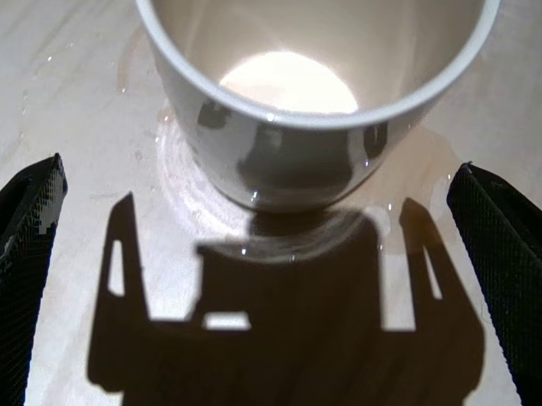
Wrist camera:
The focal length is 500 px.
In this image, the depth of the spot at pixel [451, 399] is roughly 0.17 metres.
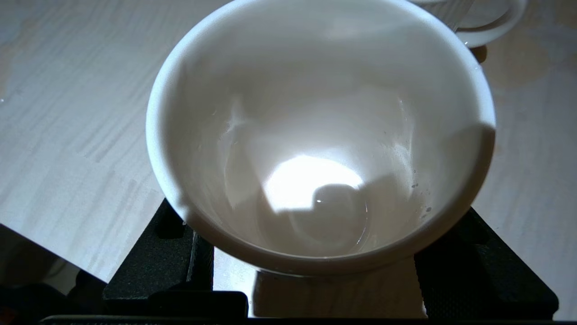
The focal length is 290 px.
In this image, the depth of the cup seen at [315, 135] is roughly 0.12 metres.
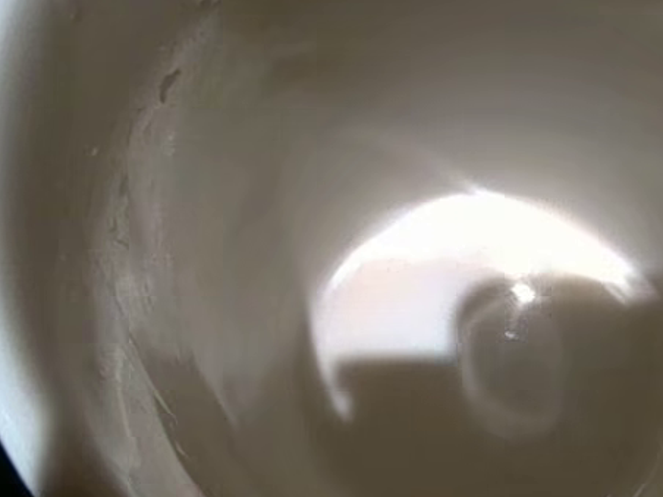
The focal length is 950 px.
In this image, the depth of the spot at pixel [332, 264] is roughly 0.13 metres.
